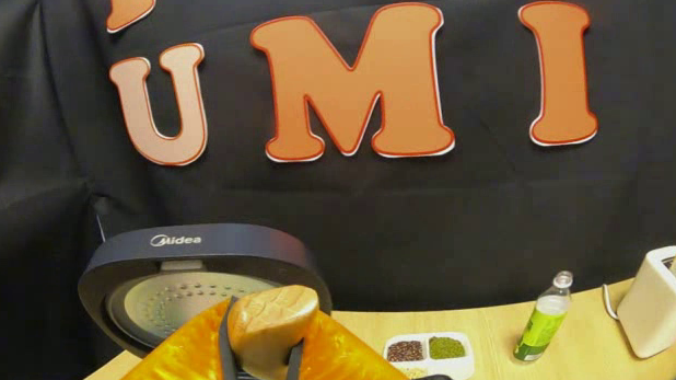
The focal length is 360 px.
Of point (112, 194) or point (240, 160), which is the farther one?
point (112, 194)

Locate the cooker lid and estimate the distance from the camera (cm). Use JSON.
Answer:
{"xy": [197, 279], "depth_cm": 25.5}

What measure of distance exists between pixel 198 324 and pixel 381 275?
68.5 cm

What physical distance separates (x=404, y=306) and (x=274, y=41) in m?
0.722

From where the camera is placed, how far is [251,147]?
2.351 ft

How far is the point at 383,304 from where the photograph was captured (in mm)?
791

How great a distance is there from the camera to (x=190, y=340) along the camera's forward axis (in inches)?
4.02

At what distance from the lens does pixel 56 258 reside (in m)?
0.745

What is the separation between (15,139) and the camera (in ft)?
2.075

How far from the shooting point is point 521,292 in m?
0.720

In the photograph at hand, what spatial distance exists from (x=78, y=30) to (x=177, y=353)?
112.0cm

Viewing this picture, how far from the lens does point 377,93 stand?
2.057 feet

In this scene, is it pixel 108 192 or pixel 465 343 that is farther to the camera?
pixel 108 192

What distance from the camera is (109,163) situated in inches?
34.62

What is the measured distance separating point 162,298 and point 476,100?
61.1cm

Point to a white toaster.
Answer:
(661,295)

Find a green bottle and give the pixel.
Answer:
(544, 329)

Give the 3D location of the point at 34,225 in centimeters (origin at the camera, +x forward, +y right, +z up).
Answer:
(67.6, -80.0, -14.7)

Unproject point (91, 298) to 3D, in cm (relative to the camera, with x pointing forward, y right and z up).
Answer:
(22.9, -19.9, -11.5)

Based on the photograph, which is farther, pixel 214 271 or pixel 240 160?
pixel 240 160
